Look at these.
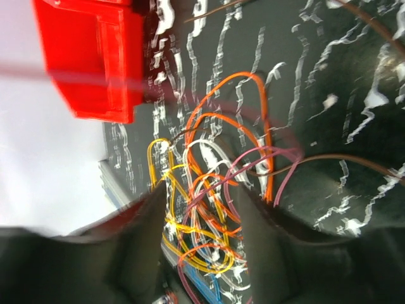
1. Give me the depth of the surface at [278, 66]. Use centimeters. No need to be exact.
15 cm.
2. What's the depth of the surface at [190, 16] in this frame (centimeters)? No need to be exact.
20 cm.
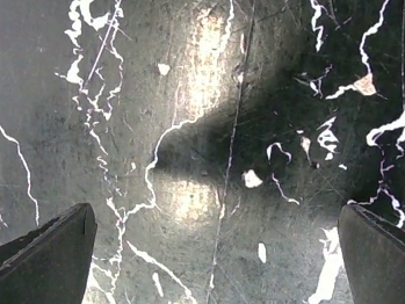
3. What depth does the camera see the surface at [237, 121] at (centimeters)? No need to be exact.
15 cm.
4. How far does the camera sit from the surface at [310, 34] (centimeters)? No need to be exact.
14 cm.
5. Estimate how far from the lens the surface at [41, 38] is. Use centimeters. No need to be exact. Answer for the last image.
17 cm.
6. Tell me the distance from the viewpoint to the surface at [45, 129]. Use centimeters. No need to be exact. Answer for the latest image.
18 cm.
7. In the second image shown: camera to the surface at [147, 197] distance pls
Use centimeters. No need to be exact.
18 cm.
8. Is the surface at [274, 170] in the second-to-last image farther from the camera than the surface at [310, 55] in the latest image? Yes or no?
Yes.
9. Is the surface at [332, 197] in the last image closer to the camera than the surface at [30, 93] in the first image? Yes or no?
Yes.
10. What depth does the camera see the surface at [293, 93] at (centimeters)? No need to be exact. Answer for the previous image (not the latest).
15 cm.
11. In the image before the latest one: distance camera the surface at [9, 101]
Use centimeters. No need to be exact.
43 cm.
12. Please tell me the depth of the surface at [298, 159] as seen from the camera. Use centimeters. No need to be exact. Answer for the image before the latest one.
15 cm.
